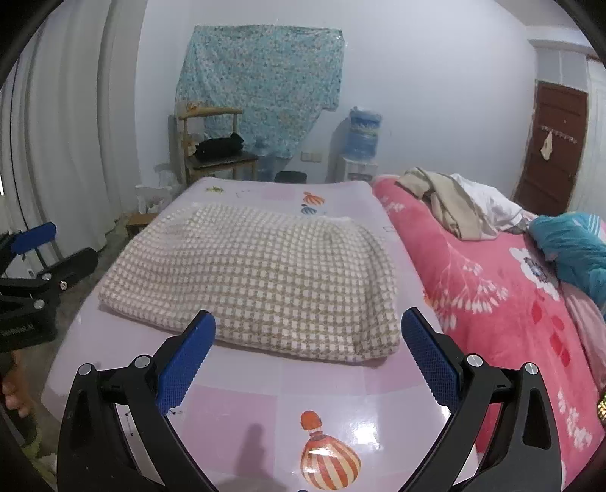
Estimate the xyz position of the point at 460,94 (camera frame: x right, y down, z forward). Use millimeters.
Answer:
(1312, -1359, 1373)

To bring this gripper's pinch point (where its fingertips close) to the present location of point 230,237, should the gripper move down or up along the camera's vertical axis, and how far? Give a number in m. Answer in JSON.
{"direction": "up", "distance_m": 0.053}

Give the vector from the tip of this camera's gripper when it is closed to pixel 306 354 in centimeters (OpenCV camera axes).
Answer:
(-0.6, 8.1, 11.3)

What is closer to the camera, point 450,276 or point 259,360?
point 259,360

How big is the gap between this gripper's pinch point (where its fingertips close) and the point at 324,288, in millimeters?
159

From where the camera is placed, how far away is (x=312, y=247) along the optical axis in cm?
34.3

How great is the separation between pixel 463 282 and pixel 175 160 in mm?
1996

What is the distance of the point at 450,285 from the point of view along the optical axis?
336 millimetres

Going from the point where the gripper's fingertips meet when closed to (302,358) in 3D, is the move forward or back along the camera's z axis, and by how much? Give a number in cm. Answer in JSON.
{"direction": "forward", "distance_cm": 11.7}

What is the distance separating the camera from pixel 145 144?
117.0 cm

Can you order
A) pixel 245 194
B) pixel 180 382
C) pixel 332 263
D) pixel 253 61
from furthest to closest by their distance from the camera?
pixel 253 61
pixel 245 194
pixel 332 263
pixel 180 382

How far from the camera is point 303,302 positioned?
0.274m

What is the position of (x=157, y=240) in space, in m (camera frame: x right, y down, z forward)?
(-0.257, -0.015, 0.330)

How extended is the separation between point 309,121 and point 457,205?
4.715 ft

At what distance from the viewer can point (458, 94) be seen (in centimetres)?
137.7

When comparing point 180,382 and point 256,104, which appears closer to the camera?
point 180,382

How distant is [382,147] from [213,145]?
1290 mm

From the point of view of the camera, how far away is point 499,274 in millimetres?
369

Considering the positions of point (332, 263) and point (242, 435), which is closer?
point (242, 435)

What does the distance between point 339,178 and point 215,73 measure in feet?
4.351

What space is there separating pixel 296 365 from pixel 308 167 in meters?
1.754

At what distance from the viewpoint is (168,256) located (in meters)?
0.301

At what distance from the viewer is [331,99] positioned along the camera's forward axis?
4.902ft

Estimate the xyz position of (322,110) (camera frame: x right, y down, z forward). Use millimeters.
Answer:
(88, -1059, 1546)

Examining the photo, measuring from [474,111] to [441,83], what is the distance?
42.5cm

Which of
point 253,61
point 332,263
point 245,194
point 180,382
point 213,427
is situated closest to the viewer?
point 180,382

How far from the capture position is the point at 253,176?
128.5 centimetres
